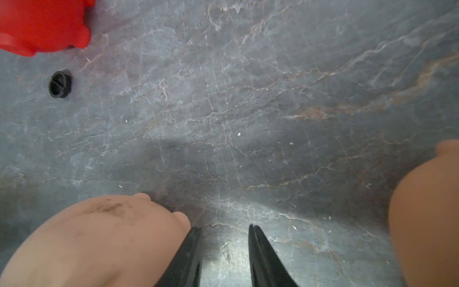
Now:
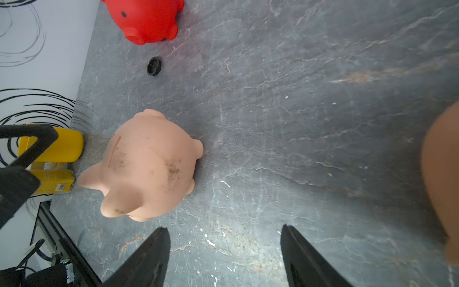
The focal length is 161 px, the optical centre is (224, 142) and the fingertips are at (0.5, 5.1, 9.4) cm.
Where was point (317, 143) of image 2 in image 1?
[277, 191]
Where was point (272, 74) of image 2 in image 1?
[219, 104]
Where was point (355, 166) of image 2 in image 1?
[320, 217]
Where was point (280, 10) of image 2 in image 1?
[221, 23]
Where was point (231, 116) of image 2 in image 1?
[175, 157]
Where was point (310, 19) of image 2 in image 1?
[257, 39]
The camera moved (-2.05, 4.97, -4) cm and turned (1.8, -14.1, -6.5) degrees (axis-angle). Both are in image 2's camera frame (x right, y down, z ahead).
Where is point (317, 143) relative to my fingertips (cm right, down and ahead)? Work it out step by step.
Same point in image 1: (277, 191)
Lens distortion: small
Corrected for the turn = (277, 191) rotated by (-1.8, 14.1, 6.5) degrees = (319, 212)
Shift in y = 212 − 143 = 69 px
Pixels from centre = 212 − 142 = 70 px
Depth = (focal length × move down − pixels from centre × move ahead) ÷ shift = (161 × 4.97 − 70 × (-4)) ÷ 69 = (800.17 − (-280)) ÷ 69 = 1080.17 ÷ 69 = 15.7 cm
Right of the camera = (x − centre x) × depth ÷ focal length = (317 − 224) × 15.7 ÷ 161 = 9.1 cm
Down from the camera = (y − centre y) × depth ÷ focal length = (143 − 142) × 15.7 ÷ 161 = 0.1 cm
Offset = (right, down, depth) − fingertips = (9.1, 0.1, 15.7) − (0.5, 5.1, 9.4) = (8.6, -5.0, 6.3) cm
Would the fingertips close on that exact spot? no
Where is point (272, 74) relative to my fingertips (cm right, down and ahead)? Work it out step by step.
Same point in image 1: (219, 104)
Lens distortion: small
Corrected for the turn = (219, 104) rotated by (-1.8, 14.1, 6.5) degrees = (263, 110)
Shift in y = 110 − 74 = 36 px
Pixels from centre = 110 − 142 = -32 px
Depth = (focal length × move down − pixels from centre × move ahead) ÷ shift = (161 × 4.97 − (-32) × (-4)) ÷ 36 = (800.17 − 128) ÷ 36 = 672.17 ÷ 36 = 18.7 cm
Right of the camera ≈ 5.6 cm
Down from the camera ≈ -7.4 cm
Offset = (right, down, depth) − fingertips = (5.6, -7.4, 18.7) − (0.5, 5.1, 9.4) = (5.1, -12.5, 9.3) cm
Would the fingertips close on that exact spot? no
